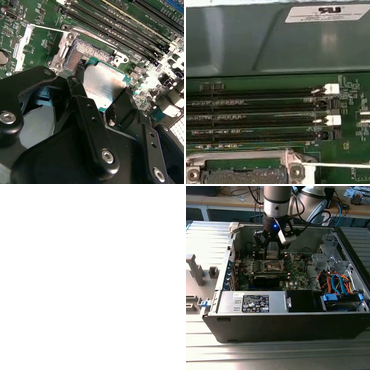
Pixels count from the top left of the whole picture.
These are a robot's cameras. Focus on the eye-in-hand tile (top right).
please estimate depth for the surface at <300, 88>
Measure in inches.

9.5 in

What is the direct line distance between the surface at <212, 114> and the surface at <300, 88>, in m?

0.064 m

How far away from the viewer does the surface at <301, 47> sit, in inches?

7.3 in

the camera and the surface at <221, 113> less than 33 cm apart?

Yes

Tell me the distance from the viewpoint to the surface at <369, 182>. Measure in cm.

24.3 cm

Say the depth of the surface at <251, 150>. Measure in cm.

23.1 cm

